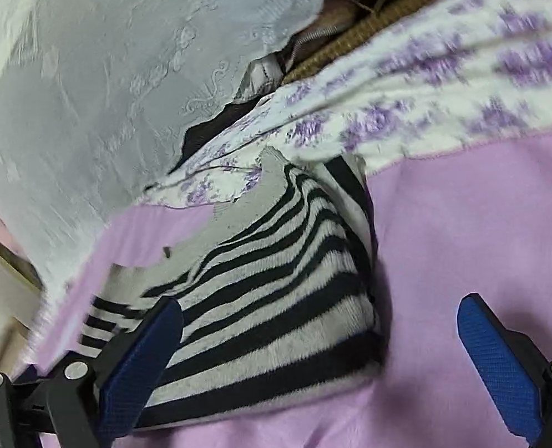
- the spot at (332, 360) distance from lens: 0.147 meters
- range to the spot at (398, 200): 0.206 meters
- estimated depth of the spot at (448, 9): 0.276 meters
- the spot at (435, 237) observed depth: 0.168 meters
